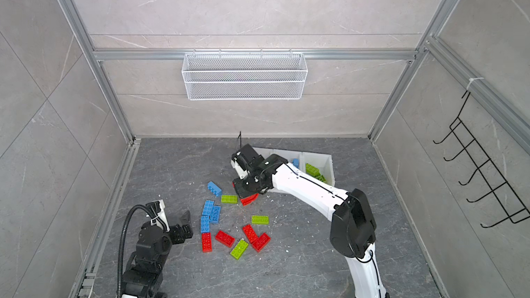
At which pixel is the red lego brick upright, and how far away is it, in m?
(207, 239), 0.894 m
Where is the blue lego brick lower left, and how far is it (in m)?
(205, 219), 0.939 m
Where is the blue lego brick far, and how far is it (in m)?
(216, 190), 1.011 m
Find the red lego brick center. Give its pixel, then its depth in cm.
(248, 230), 91.1 cm
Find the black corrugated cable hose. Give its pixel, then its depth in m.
(142, 206), 0.626 m
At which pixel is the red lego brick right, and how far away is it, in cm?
(261, 241), 88.7 cm
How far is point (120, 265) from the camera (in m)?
0.548
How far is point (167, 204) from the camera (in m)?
1.001
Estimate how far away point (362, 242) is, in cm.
54.3
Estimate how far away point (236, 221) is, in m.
0.952
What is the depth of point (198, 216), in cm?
96.2
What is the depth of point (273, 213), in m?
0.975
